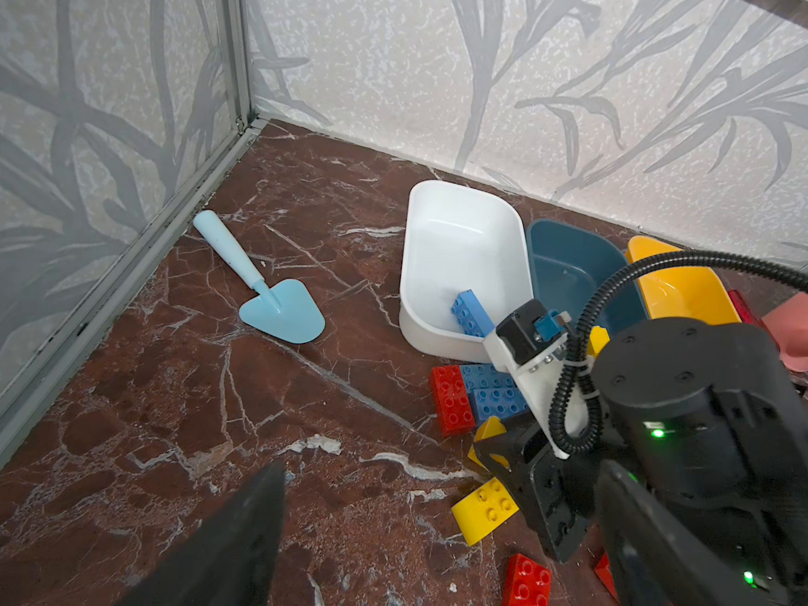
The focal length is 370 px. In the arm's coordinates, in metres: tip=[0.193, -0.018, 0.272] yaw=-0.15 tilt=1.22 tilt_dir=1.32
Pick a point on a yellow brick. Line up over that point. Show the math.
Yellow brick: pixel (487, 506)
Spot straight below the gripper: (342, 587)
Error right in the image ~ 0.117 m
Error up in the image ~ 0.054 m
Image right, in the arm's axes = (cos(yaw), sin(yaw)) = (cos(-0.15), sin(-0.15)) = (0.989, -0.149)
Image up, in the arm's axes = (-sin(yaw), cos(yaw)) = (0.149, 0.989)
Move = error right * image right + error up * image up = 0.117 * (0.989, -0.149) + 0.054 * (0.149, 0.989) = (0.124, 0.036) m
Goal = tip + move = (0.193, -0.018) + (0.124, 0.036) = (0.317, 0.018) m
Distance to move = sqrt(0.124**2 + 0.036**2) = 0.129 m
Lined up to begin with (within 0.02 m)? 0.129 >= 0.02, so no
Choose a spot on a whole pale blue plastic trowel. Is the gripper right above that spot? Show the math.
Whole pale blue plastic trowel: pixel (283, 312)
Spot straight below the gripper: (342, 587)
Error right in the image ~ -0.102 m
Error up in the image ~ 0.222 m
Image right, in the arm's axes = (cos(yaw), sin(yaw)) = (cos(-0.15), sin(-0.15)) = (0.989, -0.149)
Image up, in the arm's axes = (-sin(yaw), cos(yaw)) = (0.149, 0.989)
Move = error right * image right + error up * image up = -0.102 * (0.989, -0.149) + 0.222 * (0.149, 0.989) = (-0.068, 0.235) m
Goal = tip + move = (0.193, -0.018) + (-0.068, 0.235) = (0.125, 0.217) m
Distance to move = sqrt((-0.068)**2 + 0.235**2) = 0.245 m
Lined up (within 0.02 m)? 0.245 >= 0.02, so no
